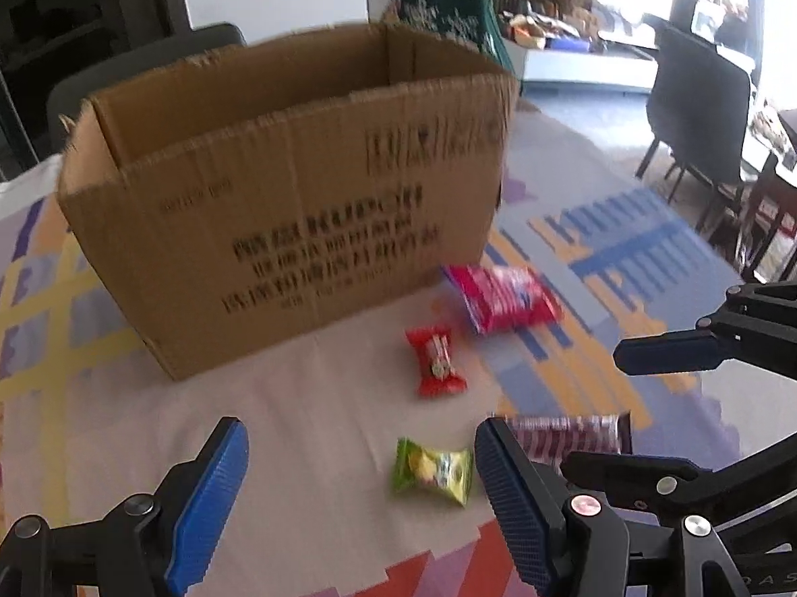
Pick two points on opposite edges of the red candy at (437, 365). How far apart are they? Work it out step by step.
True size ≈ 4.0 cm
Endpoints: (429, 327), (443, 394)
Size in pixels = sqrt((443 - 429)^2 + (394 - 327)^2) = 68 px
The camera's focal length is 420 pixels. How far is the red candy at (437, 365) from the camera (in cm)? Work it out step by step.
Distance = focal length * true size / size in pixels = 420 * 4.0 / 68 = 24.7 cm
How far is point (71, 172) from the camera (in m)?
0.148
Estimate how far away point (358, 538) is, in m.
0.189
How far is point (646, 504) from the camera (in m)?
0.095
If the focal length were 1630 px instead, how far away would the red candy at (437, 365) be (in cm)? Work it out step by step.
Distance = focal length * true size / size in pixels = 1630 * 4.0 / 68 = 95.9 cm
